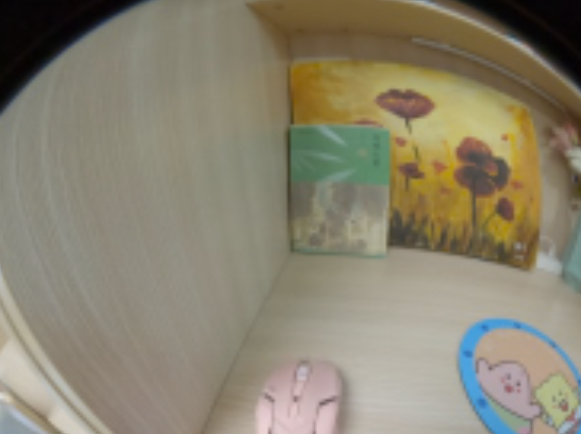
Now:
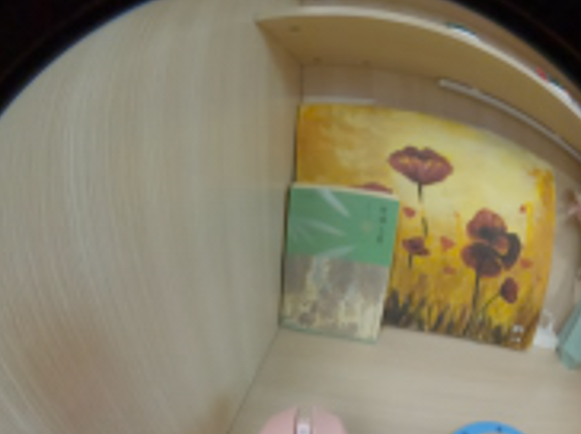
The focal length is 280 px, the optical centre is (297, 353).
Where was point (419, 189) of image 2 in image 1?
[407, 123]
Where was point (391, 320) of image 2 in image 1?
[397, 239]
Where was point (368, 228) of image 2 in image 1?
[365, 153]
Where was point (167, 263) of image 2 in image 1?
[194, 146]
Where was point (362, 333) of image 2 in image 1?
[371, 249]
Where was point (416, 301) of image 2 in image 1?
[418, 219]
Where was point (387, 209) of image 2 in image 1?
[380, 136]
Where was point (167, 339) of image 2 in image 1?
[192, 206]
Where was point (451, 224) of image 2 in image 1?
[441, 150]
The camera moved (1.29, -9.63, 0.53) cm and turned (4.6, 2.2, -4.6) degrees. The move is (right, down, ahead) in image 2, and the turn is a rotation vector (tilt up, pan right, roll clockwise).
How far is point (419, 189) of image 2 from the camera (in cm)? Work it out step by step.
Same point in image 1: (407, 123)
Lens distortion: too large to triangulate
Depth by eye ≈ 36.2 cm
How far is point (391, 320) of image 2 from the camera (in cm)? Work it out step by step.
Same point in image 1: (397, 239)
Lens distortion: too large to triangulate
Depth by eye ≈ 47.7 cm
